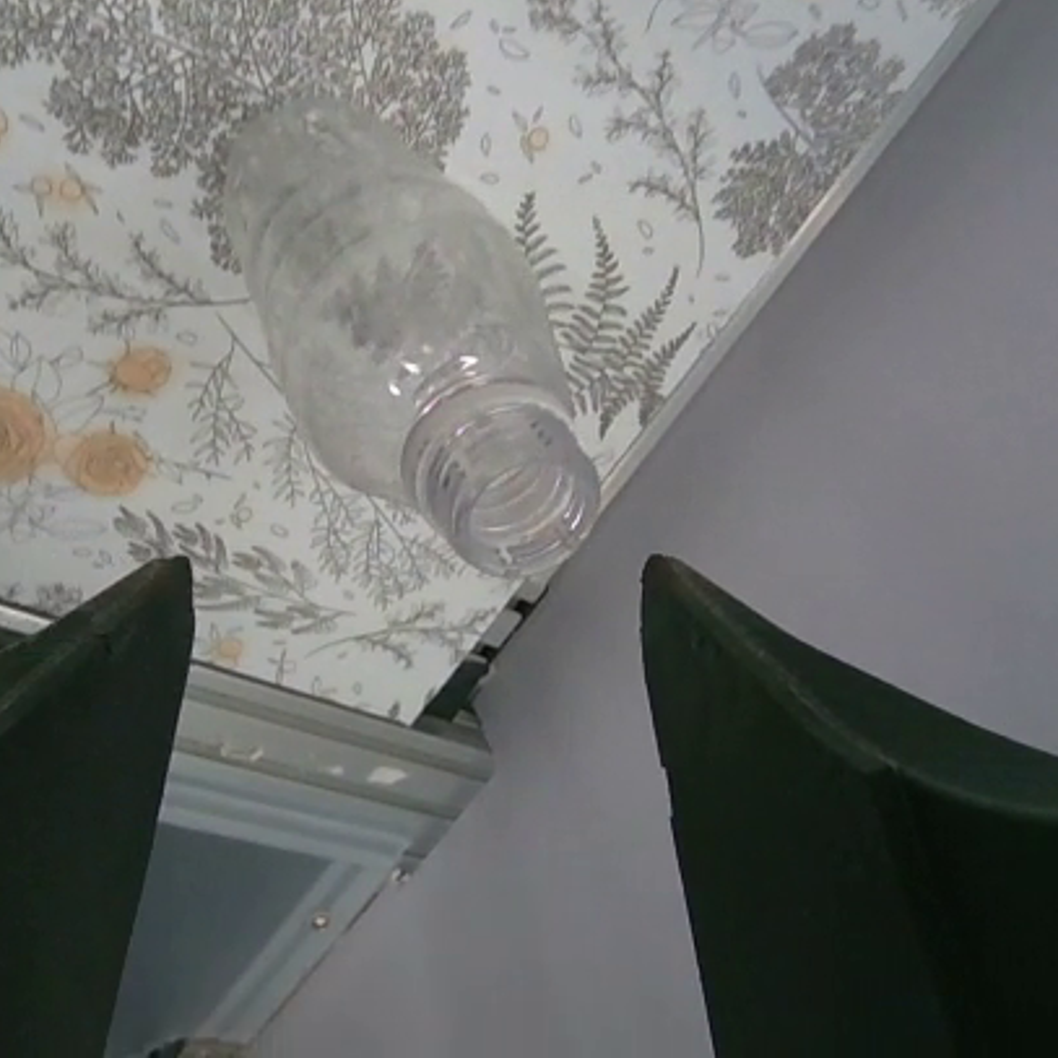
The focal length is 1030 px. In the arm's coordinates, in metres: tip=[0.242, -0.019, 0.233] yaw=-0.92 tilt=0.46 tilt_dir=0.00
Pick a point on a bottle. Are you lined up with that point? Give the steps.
Bottle: at (414, 357)
Where the gripper would land: (347, 433)
Error right in the picture ≈ 0.012 m
Error up in the picture ≈ 0.015 m
Picture right, in the arm's axes = (cos(yaw), sin(yaw)) = (cos(-0.92), sin(-0.92)) = (0.606, -0.796)
Picture up, in the arm's axes = (-sin(yaw), cos(yaw)) = (0.796, 0.606)
Move = error right × picture right + error up × picture up = 0.012 × (0.606, -0.796) + 0.015 × (0.796, 0.606) = (0.019, 0.000) m
Target = tip + move = (0.242, -0.019) + (0.019, 0.000) = (0.261, -0.019) m
Length of the move = √(0.019² + 0.000²) = 0.019 m
Lined up (within 0.02 m)? 0.019 < 0.02, so yes
